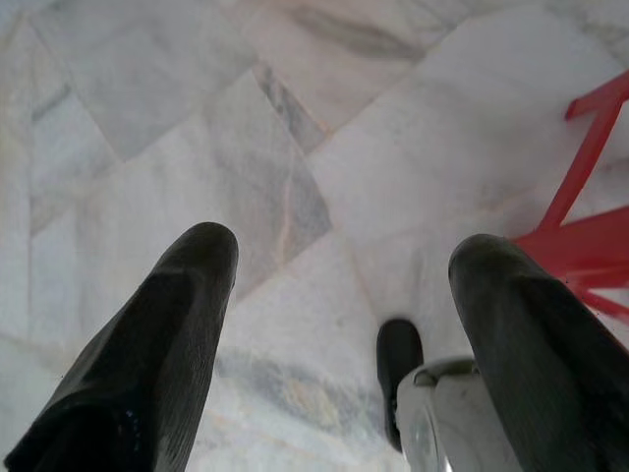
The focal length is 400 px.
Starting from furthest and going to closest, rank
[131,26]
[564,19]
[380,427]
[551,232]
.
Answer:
[131,26] > [564,19] > [380,427] > [551,232]

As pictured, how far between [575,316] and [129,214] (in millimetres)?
758

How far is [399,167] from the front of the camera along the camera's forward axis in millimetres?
677

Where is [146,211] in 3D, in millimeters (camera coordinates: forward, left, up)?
(711, 313, 37)

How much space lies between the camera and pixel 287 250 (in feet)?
2.206

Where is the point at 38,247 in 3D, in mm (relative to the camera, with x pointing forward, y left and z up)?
(724, 519, -27)

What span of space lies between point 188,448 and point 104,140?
0.807m

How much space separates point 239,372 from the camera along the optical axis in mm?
650

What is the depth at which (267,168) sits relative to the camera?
699 mm

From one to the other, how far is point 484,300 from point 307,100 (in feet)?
2.220

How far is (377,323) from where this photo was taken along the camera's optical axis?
642 mm

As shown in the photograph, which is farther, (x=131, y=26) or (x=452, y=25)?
(x=131, y=26)

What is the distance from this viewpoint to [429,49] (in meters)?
0.703

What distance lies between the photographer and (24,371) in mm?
694

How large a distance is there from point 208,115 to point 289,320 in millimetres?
395

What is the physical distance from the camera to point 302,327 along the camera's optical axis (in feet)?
2.135

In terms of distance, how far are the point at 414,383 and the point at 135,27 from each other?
84.4cm

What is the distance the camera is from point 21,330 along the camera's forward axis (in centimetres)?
70.5

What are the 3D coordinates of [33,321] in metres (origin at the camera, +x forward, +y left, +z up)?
(0.705, 0.515, -0.158)

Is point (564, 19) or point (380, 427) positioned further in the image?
point (564, 19)

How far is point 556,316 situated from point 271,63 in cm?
74.8

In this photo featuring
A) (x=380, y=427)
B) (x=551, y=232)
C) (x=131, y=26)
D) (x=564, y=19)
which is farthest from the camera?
(x=131, y=26)

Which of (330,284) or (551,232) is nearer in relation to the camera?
(551,232)
